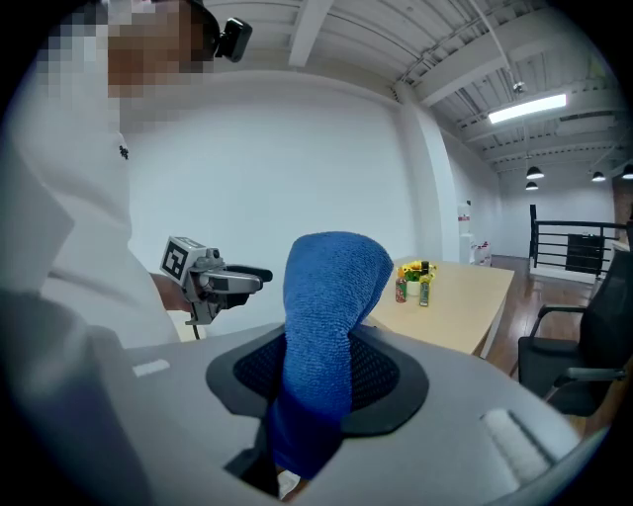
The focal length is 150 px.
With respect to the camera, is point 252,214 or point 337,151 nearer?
point 252,214

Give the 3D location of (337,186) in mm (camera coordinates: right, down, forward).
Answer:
(162, -546, 1215)

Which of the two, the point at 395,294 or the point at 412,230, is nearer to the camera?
the point at 395,294

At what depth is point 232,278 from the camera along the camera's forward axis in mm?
208

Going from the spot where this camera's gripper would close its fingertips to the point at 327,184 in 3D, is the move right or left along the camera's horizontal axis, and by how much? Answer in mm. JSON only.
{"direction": "right", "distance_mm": 83}

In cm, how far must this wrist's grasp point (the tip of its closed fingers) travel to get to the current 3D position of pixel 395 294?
81.6

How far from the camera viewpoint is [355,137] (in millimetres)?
1245

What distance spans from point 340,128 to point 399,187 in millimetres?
850

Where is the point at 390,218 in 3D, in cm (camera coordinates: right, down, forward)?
(72.2, -31.6, 141.2)

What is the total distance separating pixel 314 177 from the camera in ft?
3.76

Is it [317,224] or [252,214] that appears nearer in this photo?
[252,214]

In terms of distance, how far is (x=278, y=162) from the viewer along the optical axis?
105.0 centimetres

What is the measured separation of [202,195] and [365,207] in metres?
1.35

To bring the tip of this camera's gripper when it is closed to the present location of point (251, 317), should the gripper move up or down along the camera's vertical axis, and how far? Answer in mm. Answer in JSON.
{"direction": "down", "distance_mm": 474}

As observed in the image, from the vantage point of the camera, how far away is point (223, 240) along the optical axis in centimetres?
96.7

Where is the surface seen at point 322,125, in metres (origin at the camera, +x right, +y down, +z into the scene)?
(0.038, -1.147, 1.134)

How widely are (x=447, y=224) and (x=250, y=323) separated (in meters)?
2.23

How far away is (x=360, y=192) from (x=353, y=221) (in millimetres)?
291

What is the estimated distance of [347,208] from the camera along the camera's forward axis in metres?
1.25

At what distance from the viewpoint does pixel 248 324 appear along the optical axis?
1043mm

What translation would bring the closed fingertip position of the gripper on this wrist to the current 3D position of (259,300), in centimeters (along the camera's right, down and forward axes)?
(-44.3, 33.5, 95.6)

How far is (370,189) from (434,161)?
3.048 ft

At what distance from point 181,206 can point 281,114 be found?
3.652 feet

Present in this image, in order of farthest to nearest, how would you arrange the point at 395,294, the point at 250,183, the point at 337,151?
the point at 337,151 → the point at 250,183 → the point at 395,294

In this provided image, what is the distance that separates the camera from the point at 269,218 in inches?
41.79

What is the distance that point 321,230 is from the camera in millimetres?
1194

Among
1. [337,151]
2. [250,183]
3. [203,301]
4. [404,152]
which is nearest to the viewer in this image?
[203,301]
